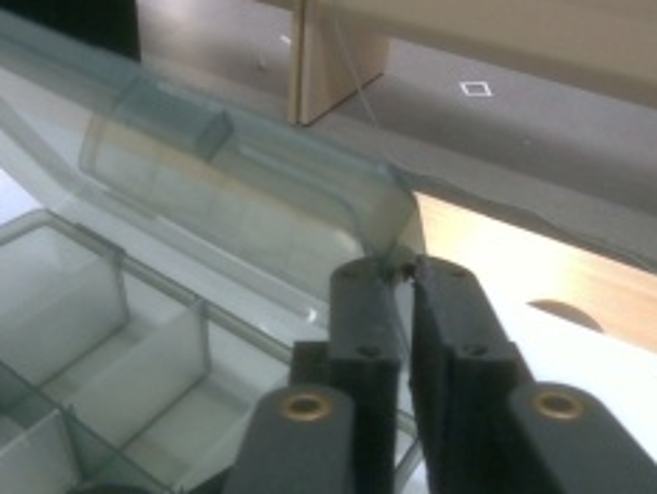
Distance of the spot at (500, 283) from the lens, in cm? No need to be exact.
35cm
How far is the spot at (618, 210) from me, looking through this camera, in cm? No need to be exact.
168cm
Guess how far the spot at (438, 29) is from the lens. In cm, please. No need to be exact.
157cm
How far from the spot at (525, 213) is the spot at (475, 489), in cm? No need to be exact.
164cm
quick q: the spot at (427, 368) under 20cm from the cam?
yep
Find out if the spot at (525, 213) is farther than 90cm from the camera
yep
